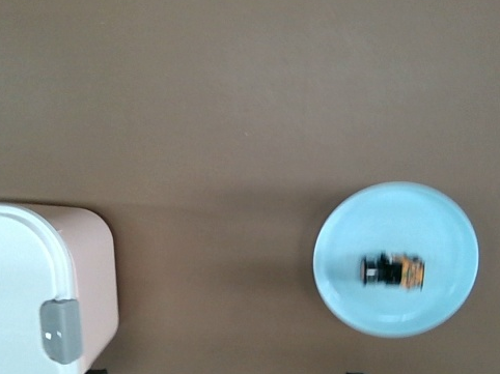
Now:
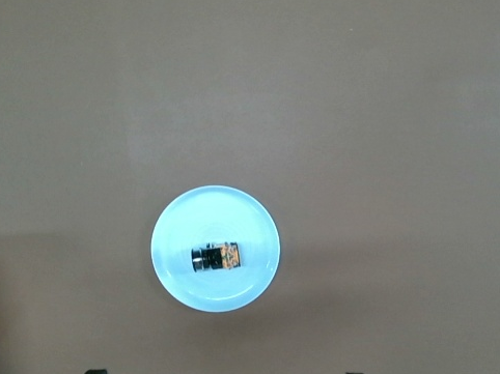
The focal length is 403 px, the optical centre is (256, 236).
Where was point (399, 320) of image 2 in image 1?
out of view
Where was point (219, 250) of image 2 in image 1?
[401, 265]
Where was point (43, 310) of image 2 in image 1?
[178, 293]
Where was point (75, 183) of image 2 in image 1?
[236, 156]
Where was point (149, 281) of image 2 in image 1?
[304, 282]
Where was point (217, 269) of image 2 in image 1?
[391, 286]
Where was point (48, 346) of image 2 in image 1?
[178, 331]
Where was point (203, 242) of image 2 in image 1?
[378, 248]
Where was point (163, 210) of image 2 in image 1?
[339, 204]
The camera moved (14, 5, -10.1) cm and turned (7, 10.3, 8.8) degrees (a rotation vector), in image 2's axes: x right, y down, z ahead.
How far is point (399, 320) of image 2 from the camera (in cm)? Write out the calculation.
In image 1: out of view, so can't triangulate
Depth ≈ 62.6 cm
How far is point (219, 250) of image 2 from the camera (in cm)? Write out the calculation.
In image 1: (401, 265)
Lens distortion: small
With the camera's turn undone = (401, 265) rotated by (-7, -10.3, -8.8) degrees = (331, 296)
Parallax in x = 331 - 219 = 112 px
Pixels from centre = 331 - 256 = 75 px
Depth = (focal length · move right - pixels from centre · move ahead) / parallax = (403 · 14 - 75 · (-10.1)) / 112 = (5642 - (-757.5)) / 112 = 6399.5 / 112 = 57.1 cm
